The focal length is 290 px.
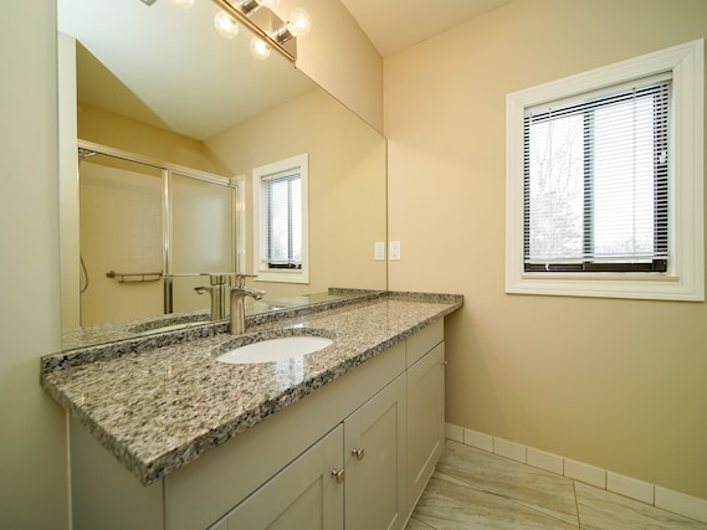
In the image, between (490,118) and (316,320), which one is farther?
(490,118)

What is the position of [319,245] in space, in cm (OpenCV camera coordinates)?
(-18, -11, 161)

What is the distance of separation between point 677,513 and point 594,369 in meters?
0.63

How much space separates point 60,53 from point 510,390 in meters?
2.19

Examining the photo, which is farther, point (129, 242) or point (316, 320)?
point (316, 320)

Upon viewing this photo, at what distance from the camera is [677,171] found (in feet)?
3.91

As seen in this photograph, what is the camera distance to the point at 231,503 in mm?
515

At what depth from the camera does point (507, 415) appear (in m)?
1.60

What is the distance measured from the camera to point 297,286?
1.48 meters

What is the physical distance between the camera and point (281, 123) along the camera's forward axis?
4.48 feet

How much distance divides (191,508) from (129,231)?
2.41ft

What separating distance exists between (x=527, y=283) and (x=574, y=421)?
723 millimetres

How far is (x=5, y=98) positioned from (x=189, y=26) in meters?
0.61

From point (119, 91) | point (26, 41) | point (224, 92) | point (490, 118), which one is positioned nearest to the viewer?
point (26, 41)

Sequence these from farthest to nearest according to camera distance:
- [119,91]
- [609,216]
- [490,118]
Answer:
[490,118] → [609,216] → [119,91]

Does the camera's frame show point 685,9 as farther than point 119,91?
Yes

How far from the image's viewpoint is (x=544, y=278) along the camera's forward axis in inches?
58.9

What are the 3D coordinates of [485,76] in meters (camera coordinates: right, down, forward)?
(0.76, -1.08, 1.64)

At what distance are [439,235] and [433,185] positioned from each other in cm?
32

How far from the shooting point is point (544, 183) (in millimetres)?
1514

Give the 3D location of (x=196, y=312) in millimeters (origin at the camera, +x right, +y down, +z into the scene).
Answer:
(-556, 169, 1047)

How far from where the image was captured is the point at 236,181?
116 centimetres

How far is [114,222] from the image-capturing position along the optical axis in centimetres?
83
